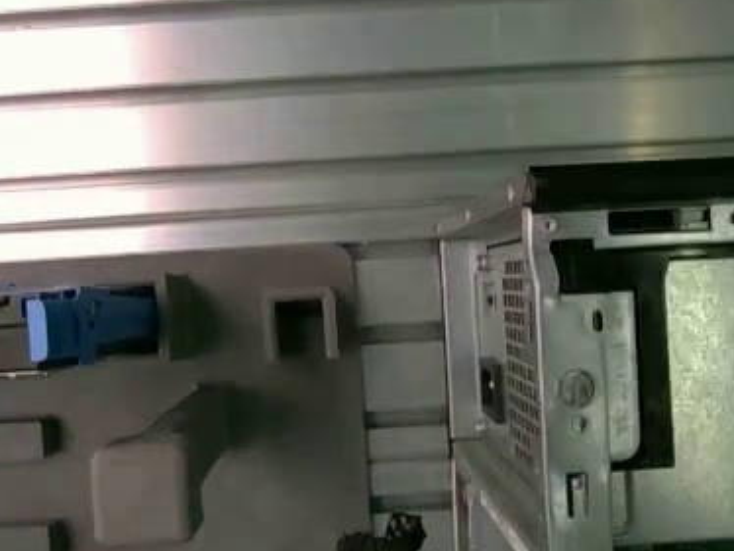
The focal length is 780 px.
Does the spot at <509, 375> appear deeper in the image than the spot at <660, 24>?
no
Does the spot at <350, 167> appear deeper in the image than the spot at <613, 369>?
yes
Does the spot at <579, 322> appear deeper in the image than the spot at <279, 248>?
no
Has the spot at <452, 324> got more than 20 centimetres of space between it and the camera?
yes
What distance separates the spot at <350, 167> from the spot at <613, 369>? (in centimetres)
19.6 centimetres
